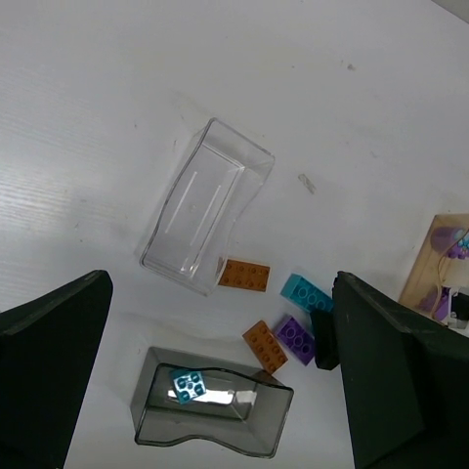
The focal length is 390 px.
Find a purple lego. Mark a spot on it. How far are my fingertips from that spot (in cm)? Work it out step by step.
Where the fingertips would meet: pixel (212, 281), depth ≈ 14.9 cm
Purple lego: pixel (291, 334), depth ≈ 47.0 cm
Ahead = object depth - fingertip depth = 47.0 - 14.9 = 32.1 cm
Right of the fingertips ≈ 8.4 cm
Down from the fingertips ≈ 10.2 cm
Straight-line distance = √(ahead² + right² + down²) = √(32.1² + 8.4² + 10.2²) = 34.7 cm
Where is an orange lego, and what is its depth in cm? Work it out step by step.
Pixel: (259, 337)
Edge pixels: (255, 354), (276, 340)
Size in pixels = √((276 - 255)² + (354 - 340)²) = 25 px
Physical size ≈ 3.0 cm
Depth = focal length × physical size / size in pixels = 390 × 3.0 / 25 = 46.8 cm
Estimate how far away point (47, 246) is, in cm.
38.0
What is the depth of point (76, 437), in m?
0.40
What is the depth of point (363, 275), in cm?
53.0
